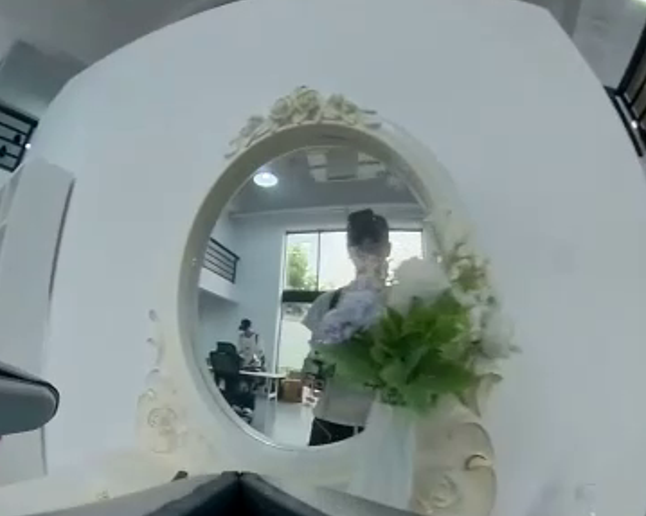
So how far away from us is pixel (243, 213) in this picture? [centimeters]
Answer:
55.7 centimeters
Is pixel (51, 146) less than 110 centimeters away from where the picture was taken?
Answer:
no
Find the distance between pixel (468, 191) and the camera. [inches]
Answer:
17.3 inches
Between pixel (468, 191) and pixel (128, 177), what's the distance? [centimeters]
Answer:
91.7 centimeters
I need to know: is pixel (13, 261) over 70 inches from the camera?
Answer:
no
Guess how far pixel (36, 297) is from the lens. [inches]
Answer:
29.8 inches
